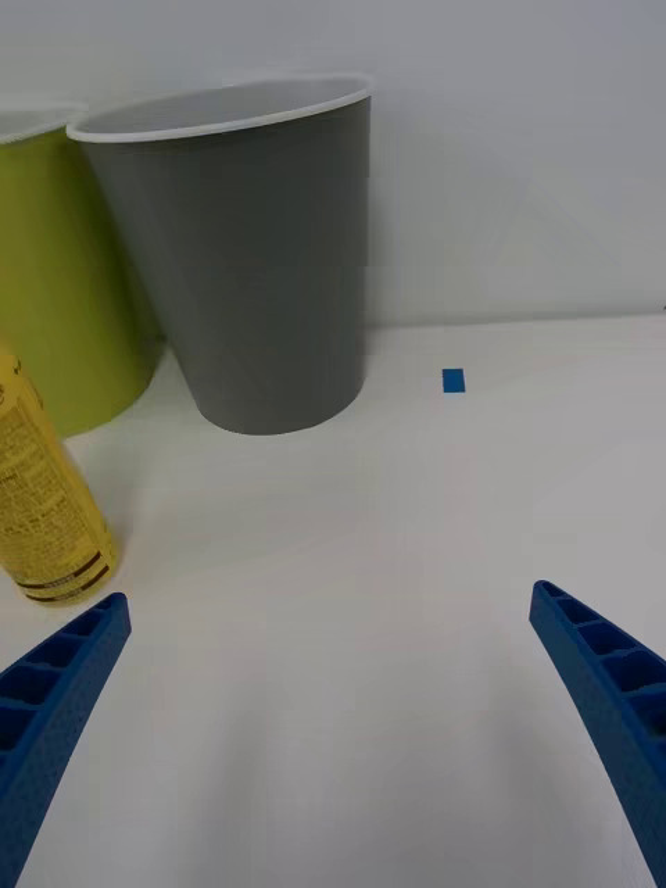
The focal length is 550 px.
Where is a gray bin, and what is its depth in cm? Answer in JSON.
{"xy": [250, 264], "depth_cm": 34.8}
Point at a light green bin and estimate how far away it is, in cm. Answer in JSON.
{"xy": [64, 278], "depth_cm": 40.3}
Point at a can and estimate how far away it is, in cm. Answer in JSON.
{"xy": [40, 501], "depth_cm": 29.1}
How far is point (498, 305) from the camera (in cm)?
55.2
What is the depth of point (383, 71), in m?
0.425
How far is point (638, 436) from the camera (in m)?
0.406
